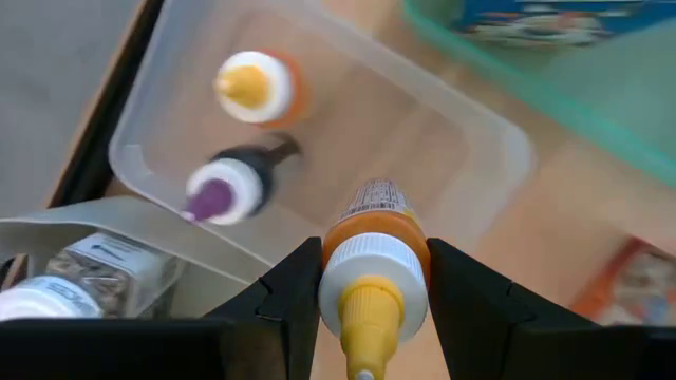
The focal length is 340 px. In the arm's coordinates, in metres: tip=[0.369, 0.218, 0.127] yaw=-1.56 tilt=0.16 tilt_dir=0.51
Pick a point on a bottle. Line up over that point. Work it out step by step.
Bottle: pixel (374, 283)
Spot straight below the gripper: (372, 252)
Offset right in the picture ~ 0.000 m
Offset up in the picture ~ 0.004 m
Picture right, in the arm's axes = (cos(yaw), sin(yaw)) = (cos(-1.56), sin(-1.56)) = (0.011, -1.000)
Picture up, in the arm's axes = (-sin(yaw), cos(yaw)) = (1.000, 0.011)
Move = offset right * picture right + offset up * picture up = 0.000 * (0.011, -1.000) + 0.004 * (1.000, 0.011) = (0.004, 0.000) m
Target = tip + move = (0.369, 0.218) + (0.004, 0.000) = (0.373, 0.218) m
Length of the move = sqrt(0.004**2 + 0.000**2) = 0.004 m
Lined up already (within 0.02 m)? 0.004 < 0.02, so yes
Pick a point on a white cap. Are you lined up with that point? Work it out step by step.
White cap: pixel (372, 254)
Spot straight below the gripper: (372, 252)
Offset right in the picture ~ -0.001 m
Offset up in the picture ~ 0.010 m
Picture right, in the arm's axes = (cos(yaw), sin(yaw)) = (cos(-1.56), sin(-1.56)) = (0.011, -1.000)
Picture up, in the arm's axes = (-sin(yaw), cos(yaw)) = (1.000, 0.011)
Move = offset right * picture right + offset up * picture up = -0.001 * (0.011, -1.000) + 0.010 * (1.000, 0.011) = (0.010, 0.001) m
Target = tip + move = (0.369, 0.218) + (0.010, 0.001) = (0.379, 0.219) m
Length of the move = sqrt(0.010**2 + 0.001**2) = 0.010 m
Lined up (within 0.02 m)? 0.010 < 0.02, so yes
